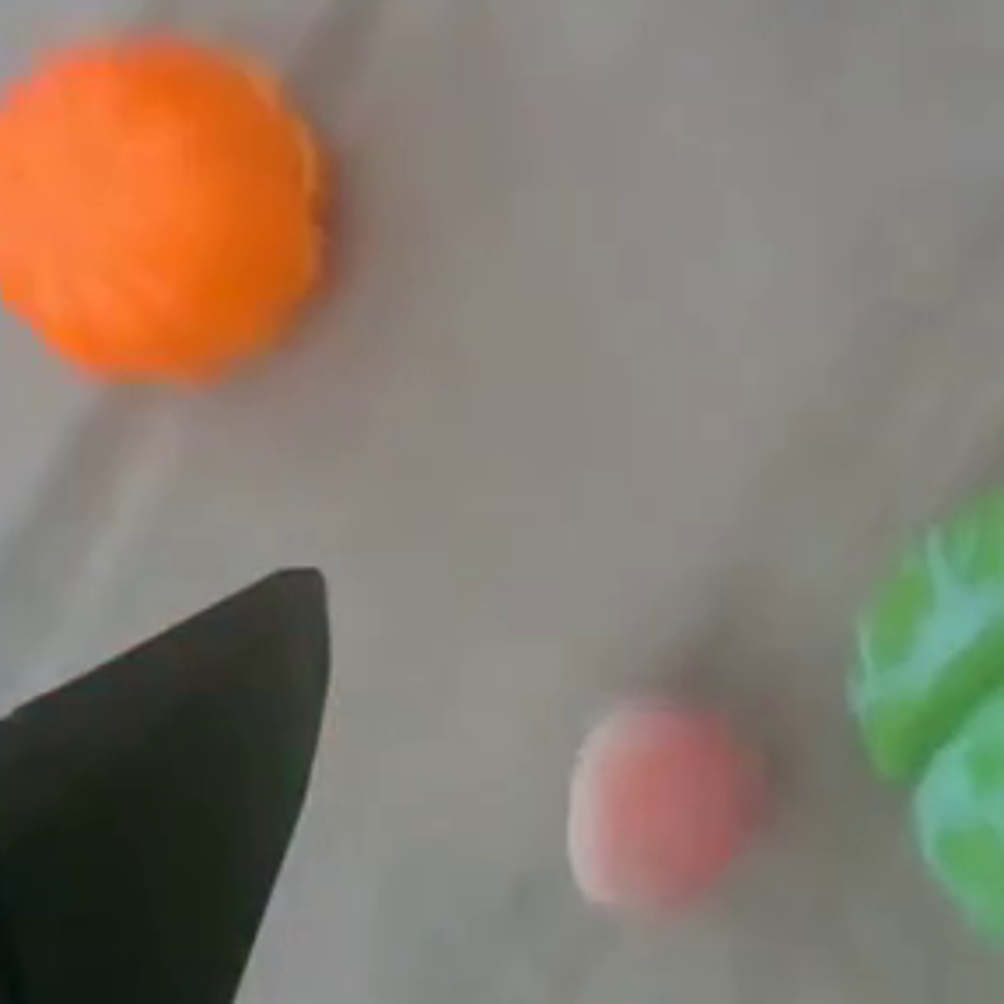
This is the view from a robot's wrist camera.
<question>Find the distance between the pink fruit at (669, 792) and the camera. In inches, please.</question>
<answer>6 in</answer>
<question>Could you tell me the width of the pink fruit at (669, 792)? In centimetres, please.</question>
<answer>3 cm</answer>
